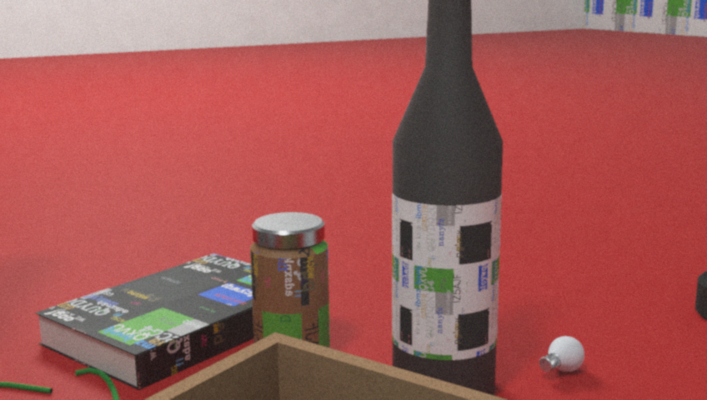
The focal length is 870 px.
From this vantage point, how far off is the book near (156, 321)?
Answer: I'd say 69.8 cm.
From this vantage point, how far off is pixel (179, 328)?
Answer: I'd say 68.2 cm.
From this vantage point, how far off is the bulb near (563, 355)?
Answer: I'd say 65.1 cm.
